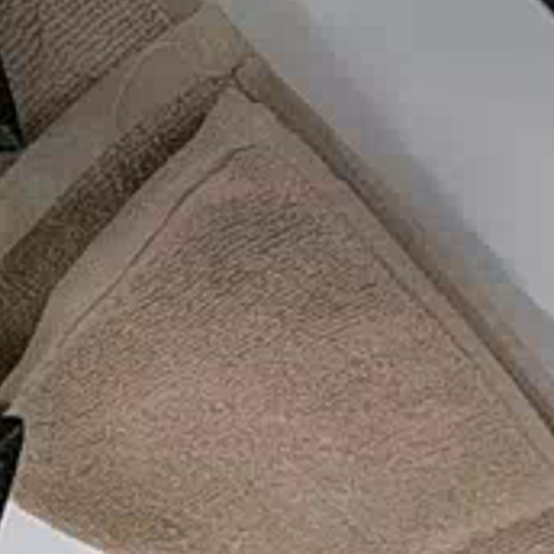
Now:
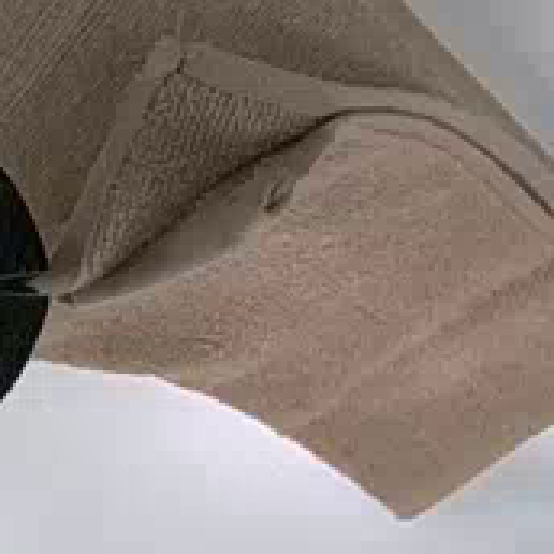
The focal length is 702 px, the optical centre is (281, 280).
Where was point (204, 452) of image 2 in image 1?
out of view
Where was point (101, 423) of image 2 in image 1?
out of view
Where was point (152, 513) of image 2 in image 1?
out of view
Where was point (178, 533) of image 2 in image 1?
out of view
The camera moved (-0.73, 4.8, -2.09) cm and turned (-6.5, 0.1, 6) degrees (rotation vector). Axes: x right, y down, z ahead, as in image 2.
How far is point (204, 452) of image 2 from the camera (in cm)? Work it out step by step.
In image 1: out of view, so can't triangulate
Estimated depth ~ 38.3 cm
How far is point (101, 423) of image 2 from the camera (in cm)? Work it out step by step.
In image 1: out of view, so can't triangulate
Estimated depth ~ 36.0 cm
